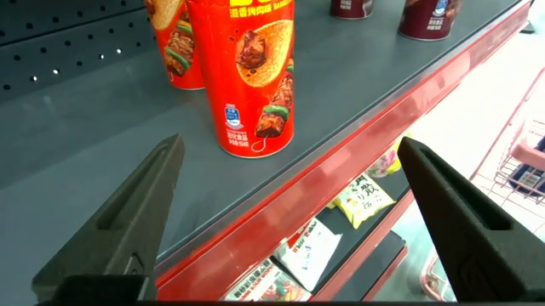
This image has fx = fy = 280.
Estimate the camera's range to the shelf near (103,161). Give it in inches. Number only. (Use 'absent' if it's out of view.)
9.2
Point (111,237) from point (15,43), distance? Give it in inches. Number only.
13.7
